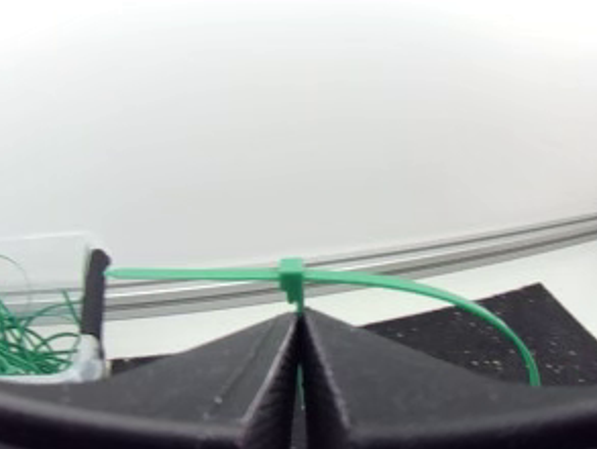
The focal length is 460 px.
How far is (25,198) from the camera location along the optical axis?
1.584 feet

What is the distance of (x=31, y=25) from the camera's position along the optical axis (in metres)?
0.393

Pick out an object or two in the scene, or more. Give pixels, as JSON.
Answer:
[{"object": "closed green cable tie", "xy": [292, 278]}]

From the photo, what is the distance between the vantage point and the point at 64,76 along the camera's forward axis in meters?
0.432

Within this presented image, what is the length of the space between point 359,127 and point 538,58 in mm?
310

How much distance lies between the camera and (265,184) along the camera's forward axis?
571 millimetres

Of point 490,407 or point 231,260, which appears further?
point 231,260

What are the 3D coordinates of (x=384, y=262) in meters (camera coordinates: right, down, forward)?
(0.120, 0.054, 0.642)

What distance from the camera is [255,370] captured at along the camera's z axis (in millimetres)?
63

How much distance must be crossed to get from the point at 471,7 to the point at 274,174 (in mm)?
339

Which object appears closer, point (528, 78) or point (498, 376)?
point (498, 376)

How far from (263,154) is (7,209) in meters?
0.326

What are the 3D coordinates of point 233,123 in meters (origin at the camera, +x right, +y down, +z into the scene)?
(-0.075, -0.115, 0.518)

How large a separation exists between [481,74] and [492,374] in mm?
393

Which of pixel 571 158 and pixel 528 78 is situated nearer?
pixel 528 78

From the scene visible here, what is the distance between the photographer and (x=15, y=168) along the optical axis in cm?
46.1

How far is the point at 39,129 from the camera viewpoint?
45.1 cm

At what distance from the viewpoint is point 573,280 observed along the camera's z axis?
2.200 ft
